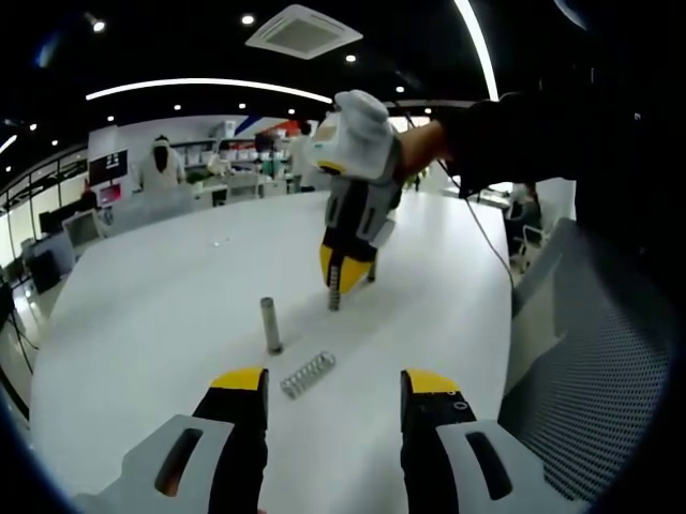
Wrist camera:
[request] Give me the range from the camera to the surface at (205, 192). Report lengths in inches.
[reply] Around 99.4 inches.
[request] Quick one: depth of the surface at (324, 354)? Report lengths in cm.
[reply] Depth: 20.6 centimetres.
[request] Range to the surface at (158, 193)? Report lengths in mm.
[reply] The surface at (158, 193) sits about 860 millimetres away.
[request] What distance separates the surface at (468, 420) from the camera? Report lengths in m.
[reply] Close to 0.058 metres.
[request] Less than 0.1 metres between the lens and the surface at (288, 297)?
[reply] Nope
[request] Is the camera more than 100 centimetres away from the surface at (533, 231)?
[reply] Yep
